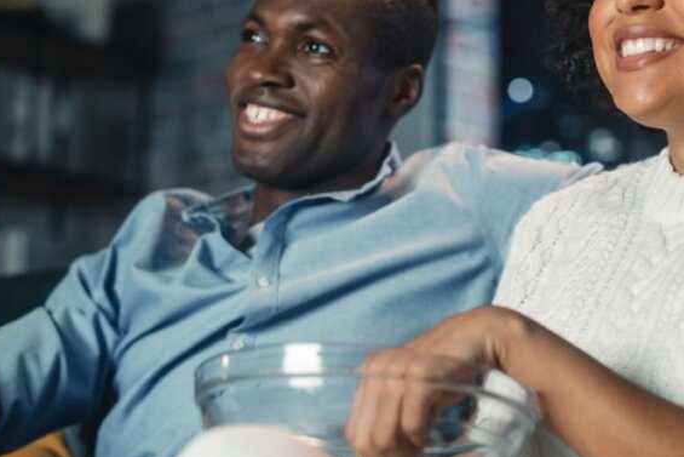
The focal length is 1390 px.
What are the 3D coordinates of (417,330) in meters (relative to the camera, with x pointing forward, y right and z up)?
(1.83, 0.10, -0.13)

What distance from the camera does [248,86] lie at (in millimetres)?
2090

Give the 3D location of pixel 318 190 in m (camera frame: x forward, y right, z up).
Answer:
(2.07, -0.03, 0.06)

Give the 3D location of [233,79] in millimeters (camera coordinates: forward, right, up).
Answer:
(2126, -166, 227)

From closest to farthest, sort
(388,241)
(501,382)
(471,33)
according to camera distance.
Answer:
(501,382)
(388,241)
(471,33)

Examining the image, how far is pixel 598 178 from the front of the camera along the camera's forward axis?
1573 millimetres

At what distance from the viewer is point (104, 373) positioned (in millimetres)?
2010

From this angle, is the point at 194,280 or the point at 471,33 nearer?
the point at 194,280

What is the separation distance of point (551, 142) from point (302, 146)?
235cm

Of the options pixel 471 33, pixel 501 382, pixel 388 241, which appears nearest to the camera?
pixel 501 382

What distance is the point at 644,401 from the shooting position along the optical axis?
1096 mm

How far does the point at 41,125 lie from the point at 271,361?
3943mm

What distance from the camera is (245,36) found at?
2.19 m

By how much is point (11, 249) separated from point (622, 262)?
329 centimetres

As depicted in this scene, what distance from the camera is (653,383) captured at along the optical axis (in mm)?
1255

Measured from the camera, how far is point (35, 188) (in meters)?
4.76

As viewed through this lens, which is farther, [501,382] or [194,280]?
[194,280]

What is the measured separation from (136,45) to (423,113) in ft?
4.01

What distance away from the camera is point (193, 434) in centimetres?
183

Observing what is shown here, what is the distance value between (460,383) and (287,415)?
139mm

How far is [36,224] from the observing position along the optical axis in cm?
489

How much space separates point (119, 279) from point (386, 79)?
51 centimetres

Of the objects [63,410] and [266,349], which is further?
[63,410]
